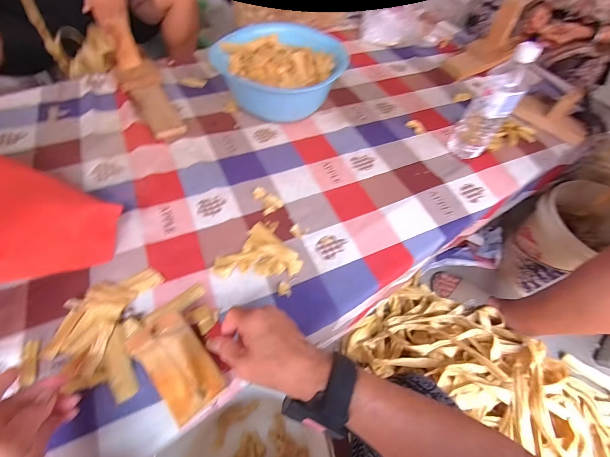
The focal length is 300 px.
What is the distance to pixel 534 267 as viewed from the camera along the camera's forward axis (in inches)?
32.69

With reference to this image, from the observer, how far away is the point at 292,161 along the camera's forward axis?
59.5 cm

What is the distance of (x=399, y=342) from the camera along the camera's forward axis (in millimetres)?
740

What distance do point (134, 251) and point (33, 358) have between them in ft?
0.55

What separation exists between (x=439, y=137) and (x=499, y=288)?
22.38 inches

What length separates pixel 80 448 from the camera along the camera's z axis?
31.2 cm

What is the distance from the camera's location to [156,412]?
0.34 meters

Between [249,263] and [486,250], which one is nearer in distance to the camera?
[249,263]

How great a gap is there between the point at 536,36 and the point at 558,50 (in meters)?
0.14

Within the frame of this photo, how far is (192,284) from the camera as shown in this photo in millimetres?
434

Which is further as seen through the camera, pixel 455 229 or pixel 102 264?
pixel 455 229

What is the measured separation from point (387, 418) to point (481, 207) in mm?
451

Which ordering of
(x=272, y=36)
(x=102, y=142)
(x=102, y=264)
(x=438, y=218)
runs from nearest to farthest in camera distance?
(x=102, y=264) → (x=438, y=218) → (x=102, y=142) → (x=272, y=36)

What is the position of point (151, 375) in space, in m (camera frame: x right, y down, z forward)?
(-0.182, 0.173, 0.352)

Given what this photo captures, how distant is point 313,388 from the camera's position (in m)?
0.27

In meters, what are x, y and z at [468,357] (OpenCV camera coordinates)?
(0.375, 0.297, 0.684)

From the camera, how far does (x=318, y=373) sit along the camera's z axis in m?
0.28

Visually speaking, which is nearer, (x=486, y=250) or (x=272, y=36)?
(x=272, y=36)

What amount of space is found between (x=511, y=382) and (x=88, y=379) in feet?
2.37

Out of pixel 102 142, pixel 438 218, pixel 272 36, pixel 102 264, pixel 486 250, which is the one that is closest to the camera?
pixel 102 264

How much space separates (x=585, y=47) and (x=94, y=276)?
167.9 centimetres

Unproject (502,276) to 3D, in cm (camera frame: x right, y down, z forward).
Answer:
(62.1, 15.1, 93.6)

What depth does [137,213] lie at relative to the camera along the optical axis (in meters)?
0.49
